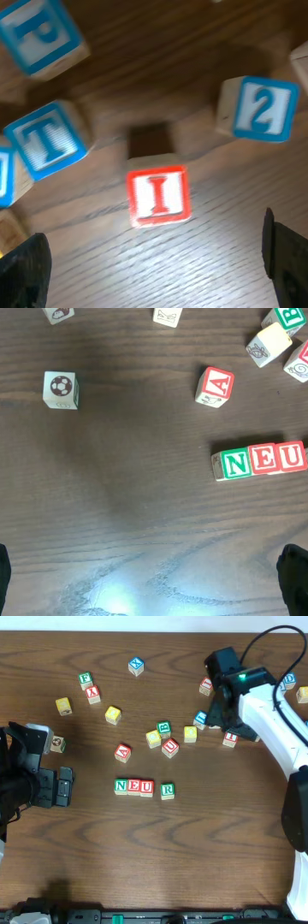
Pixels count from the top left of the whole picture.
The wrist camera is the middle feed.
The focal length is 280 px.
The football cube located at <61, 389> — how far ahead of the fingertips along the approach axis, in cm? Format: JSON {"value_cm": 20.7}
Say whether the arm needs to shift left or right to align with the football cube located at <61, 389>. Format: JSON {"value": "left"}
